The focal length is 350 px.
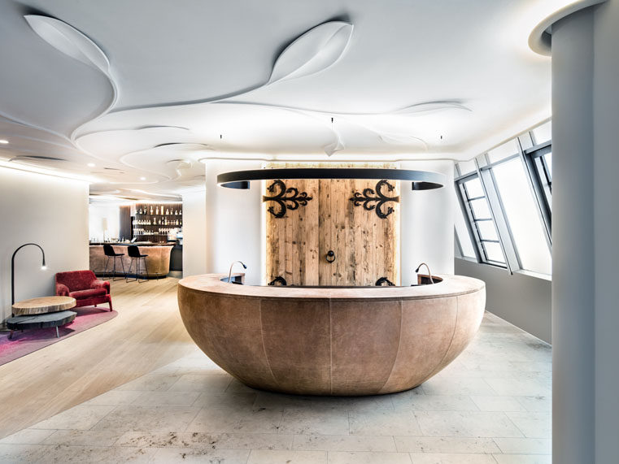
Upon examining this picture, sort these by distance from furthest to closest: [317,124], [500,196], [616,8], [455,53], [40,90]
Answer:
[500,196] → [317,124] → [40,90] → [455,53] → [616,8]

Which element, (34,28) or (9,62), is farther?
(9,62)

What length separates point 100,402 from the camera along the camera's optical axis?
3.40m

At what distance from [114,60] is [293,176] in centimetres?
172

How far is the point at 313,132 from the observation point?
15.8 ft

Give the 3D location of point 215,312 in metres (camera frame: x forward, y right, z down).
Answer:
(3.19, -0.84, 0.73)

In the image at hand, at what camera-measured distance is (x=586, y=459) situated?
6.47ft

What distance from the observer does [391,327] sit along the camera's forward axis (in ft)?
9.87

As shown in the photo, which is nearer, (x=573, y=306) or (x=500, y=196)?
(x=573, y=306)

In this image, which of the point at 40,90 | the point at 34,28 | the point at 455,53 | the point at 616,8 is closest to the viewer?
the point at 616,8

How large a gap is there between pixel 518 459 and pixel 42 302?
669 cm

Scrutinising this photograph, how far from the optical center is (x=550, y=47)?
8.24ft

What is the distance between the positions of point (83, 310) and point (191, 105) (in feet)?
19.0

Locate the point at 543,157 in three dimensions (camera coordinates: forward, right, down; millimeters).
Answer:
(4762, 3174, -1014)

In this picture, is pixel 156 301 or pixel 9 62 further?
pixel 156 301

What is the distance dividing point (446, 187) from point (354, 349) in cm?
424

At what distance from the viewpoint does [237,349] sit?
3.18m

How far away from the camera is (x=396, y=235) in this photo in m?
6.58

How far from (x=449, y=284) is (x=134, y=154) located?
5.22m

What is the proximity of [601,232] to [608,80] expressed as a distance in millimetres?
800

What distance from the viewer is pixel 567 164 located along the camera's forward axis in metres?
2.07

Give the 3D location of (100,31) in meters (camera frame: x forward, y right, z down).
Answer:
(2.34, -1.38, -1.33)

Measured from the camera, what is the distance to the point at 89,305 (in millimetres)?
7137
